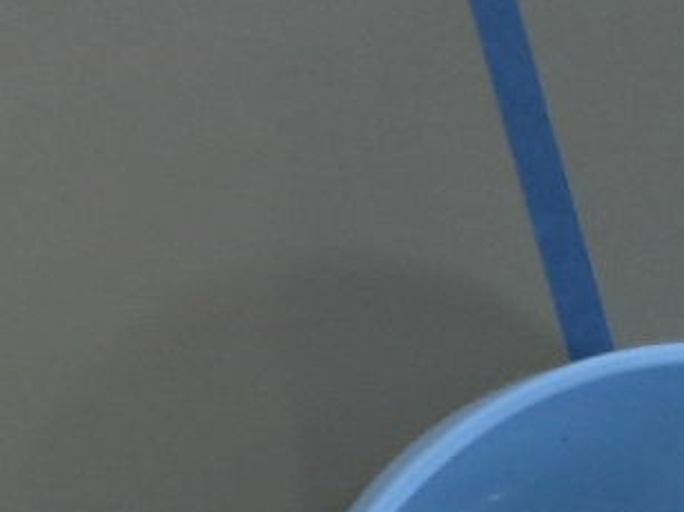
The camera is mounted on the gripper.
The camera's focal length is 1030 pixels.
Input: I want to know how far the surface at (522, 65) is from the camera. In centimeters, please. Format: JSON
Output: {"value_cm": 21.7}
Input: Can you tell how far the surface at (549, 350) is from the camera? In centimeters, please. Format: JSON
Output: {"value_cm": 21.8}
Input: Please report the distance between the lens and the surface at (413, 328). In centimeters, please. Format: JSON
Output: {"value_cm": 21.2}
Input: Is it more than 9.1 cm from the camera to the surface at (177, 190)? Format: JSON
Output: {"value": true}
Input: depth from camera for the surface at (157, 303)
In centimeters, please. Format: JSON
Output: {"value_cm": 20.0}
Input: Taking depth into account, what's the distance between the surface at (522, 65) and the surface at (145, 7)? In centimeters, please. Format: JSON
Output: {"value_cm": 7.7}
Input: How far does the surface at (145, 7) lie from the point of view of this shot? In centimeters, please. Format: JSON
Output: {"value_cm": 20.0}
